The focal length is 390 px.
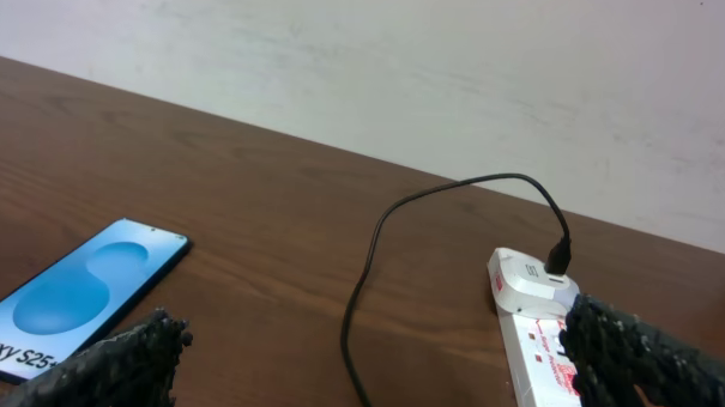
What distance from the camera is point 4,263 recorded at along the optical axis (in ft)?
1.004

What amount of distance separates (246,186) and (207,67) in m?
0.243

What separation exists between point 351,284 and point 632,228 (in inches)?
19.97

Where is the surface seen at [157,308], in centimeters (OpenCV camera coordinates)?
(-15.9, 8.1, 30.0)

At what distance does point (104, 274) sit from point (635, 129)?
0.661 m

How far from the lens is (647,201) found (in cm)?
59.2

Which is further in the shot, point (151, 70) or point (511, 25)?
point (151, 70)

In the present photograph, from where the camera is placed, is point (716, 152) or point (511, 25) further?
point (716, 152)

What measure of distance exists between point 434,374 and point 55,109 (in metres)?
0.620

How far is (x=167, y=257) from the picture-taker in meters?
0.333

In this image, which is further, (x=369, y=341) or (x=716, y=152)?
(x=716, y=152)

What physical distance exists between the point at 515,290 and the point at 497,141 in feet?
1.020

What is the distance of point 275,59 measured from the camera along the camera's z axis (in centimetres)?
57.5

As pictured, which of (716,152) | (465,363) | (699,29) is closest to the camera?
(465,363)

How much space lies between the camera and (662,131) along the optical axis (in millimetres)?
544

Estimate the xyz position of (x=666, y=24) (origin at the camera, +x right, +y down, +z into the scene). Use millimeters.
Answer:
(385, -227, 485)

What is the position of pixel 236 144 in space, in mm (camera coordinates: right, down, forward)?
(-186, -88, 572)

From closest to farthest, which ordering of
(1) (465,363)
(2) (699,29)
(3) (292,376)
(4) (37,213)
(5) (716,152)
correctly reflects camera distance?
(3) (292,376) < (1) (465,363) < (4) (37,213) < (2) (699,29) < (5) (716,152)

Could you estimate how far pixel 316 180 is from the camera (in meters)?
0.527

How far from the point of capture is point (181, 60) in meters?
0.597

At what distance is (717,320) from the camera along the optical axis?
43.6 centimetres

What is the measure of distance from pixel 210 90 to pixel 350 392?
0.518 meters

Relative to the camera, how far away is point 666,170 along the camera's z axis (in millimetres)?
568
